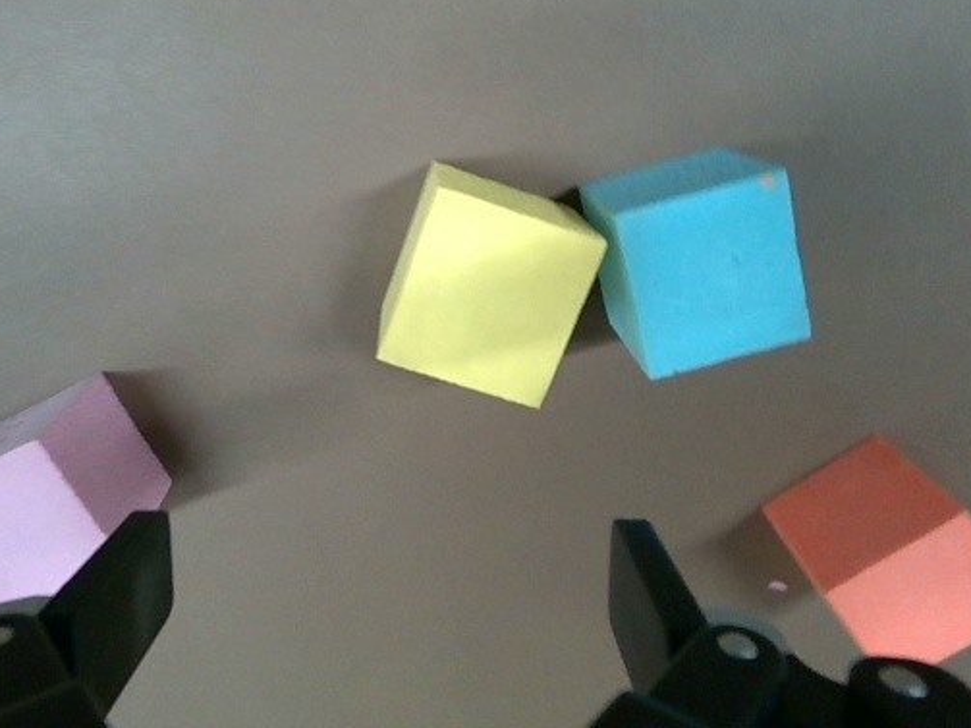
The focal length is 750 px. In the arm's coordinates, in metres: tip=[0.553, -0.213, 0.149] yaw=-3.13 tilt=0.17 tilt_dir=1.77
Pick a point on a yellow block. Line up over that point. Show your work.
Yellow block: pixel (499, 263)
Where the gripper would land: (402, 329)
Offset right in the picture ≈ 0.033 m
Offset up in the picture ≈ 0.043 m
Picture right, in the arm's axes = (cos(yaw), sin(yaw)) = (cos(-3.13), sin(-3.13)) = (-1.000, -0.012)
Picture up, in the arm's axes = (-sin(yaw), cos(yaw)) = (0.012, -1.000)
Move = offset right × picture right + offset up × picture up = 0.033 × (-1.000, -0.012) + 0.043 × (0.012, -1.000) = (-0.032, -0.043) m
New position = tip + move = (0.553, -0.213) + (-0.032, -0.043) = (0.521, -0.256) m
Distance to move = √((-0.032)² + (-0.043)²) = 0.054 m
Lined up to begin with (within 0.02 m)? 0.054 ≥ 0.02, so no
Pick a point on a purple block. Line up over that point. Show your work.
Purple block: pixel (10, 516)
Where the gripper would land: (402, 329)
Offset right in the picture ≈ -0.142 m
Offset up in the picture ≈ -0.048 m
Picture right, in the arm's axes = (cos(yaw), sin(yaw)) = (cos(-3.13), sin(-3.13)) = (-1.000, -0.012)
Picture up, in the arm's axes = (-sin(yaw), cos(yaw)) = (0.012, -1.000)
Move = offset right × picture right + offset up × picture up = -0.142 × (-1.000, -0.012) + (-0.048) × (0.012, -1.000) = (0.141, 0.050) m
New position = tip + move = (0.553, -0.213) + (0.141, 0.050) = (0.694, -0.163) m
Distance to move = √(0.141² + 0.050²) = 0.150 m
Lined up to begin with (within 0.02 m)? 0.150 ≥ 0.02, so no
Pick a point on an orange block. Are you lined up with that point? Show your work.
Orange block: pixel (898, 555)
Where the gripper would land: (402, 329)
Offset right in the picture ≈ 0.191 m
Offset up in the picture ≈ -0.079 m
Picture right, in the arm's axes = (cos(yaw), sin(yaw)) = (cos(-3.13), sin(-3.13)) = (-1.000, -0.012)
Picture up, in the arm's axes = (-sin(yaw), cos(yaw)) = (0.012, -1.000)
Move = offset right × picture right + offset up × picture up = 0.191 × (-1.000, -0.012) + (-0.079) × (0.012, -1.000) = (-0.192, 0.077) m
New position = tip + move = (0.553, -0.213) + (-0.192, 0.077) = (0.361, -0.136) m
Distance to move = √((-0.192)² + 0.077²) = 0.207 m
Lined up (within 0.02 m)? 0.207 ≥ 0.02, so no
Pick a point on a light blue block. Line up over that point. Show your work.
Light blue block: pixel (699, 275)
Where the gripper would land: (402, 329)
Offset right in the picture ≈ 0.101 m
Offset up in the picture ≈ 0.037 m
Picture right, in the arm's axes = (cos(yaw), sin(yaw)) = (cos(-3.13), sin(-3.13)) = (-1.000, -0.012)
Picture up, in the arm's axes = (-sin(yaw), cos(yaw)) = (0.012, -1.000)
Move = offset right × picture right + offset up × picture up = 0.101 × (-1.000, -0.012) + 0.037 × (0.012, -1.000) = (-0.101, -0.038) m
New position = tip + move = (0.553, -0.213) + (-0.101, -0.038) = (0.452, -0.251) m
Distance to move = √((-0.101)² + (-0.038)²) = 0.108 m
Lined up to begin with (within 0.02 m)? 0.108 ≥ 0.02, so no
